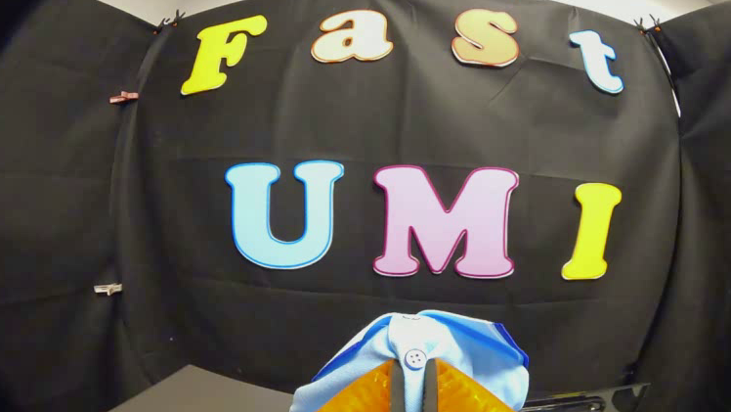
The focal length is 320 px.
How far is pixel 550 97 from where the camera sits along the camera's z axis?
72.4cm

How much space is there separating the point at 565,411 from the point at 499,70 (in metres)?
0.898

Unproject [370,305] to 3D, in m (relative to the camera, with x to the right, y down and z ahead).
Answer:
(0.008, 0.291, 0.785)

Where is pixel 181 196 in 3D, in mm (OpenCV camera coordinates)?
(-563, -45, 858)

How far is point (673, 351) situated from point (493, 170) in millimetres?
863

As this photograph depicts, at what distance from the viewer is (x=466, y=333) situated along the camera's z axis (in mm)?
143

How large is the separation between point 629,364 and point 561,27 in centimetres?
126.9

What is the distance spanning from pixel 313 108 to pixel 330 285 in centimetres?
53.0

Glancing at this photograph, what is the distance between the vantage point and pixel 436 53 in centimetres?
76.9

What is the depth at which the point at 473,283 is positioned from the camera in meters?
0.745

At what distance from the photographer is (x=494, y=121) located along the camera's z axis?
0.747 m

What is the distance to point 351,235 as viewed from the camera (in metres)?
0.796

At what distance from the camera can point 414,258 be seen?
30.41 inches

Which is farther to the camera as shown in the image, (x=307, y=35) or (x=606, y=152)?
(x=307, y=35)

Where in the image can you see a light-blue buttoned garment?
[460, 345]

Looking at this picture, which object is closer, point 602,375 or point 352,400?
point 352,400

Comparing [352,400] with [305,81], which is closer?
[352,400]

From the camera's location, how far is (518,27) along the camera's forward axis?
2.416 feet
